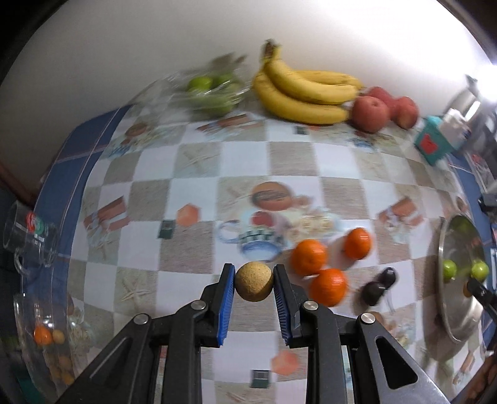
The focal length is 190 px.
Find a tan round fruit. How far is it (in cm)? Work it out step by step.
Location: (254, 277)
Edge pixels: (253, 261), (253, 301)
Size in pixels = 301 - 261 = 40 px
Actual size ≈ 2.3 cm
Distance = focal length * actual size / size in pixels = 190 * 2.3 / 40 = 10.9 cm
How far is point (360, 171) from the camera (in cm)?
24.5
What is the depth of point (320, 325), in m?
0.06
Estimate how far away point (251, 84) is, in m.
0.26
